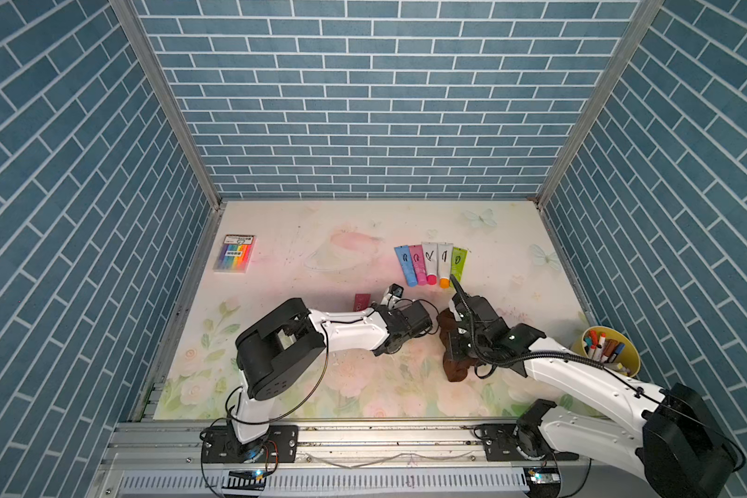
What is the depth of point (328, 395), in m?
0.818
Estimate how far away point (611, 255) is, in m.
0.934
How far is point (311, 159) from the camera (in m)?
1.139
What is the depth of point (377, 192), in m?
1.253
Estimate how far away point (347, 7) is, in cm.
79.4
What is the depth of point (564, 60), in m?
0.898
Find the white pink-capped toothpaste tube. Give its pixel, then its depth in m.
(429, 249), 1.083 m
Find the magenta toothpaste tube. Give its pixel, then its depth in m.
(416, 250), 1.087 m
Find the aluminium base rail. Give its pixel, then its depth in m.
(334, 463), 0.734 m
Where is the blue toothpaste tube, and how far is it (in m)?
(403, 253), 1.072 m
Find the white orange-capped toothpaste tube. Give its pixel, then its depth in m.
(445, 250), 1.074 m
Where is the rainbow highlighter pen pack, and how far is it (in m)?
(234, 255), 1.066 m
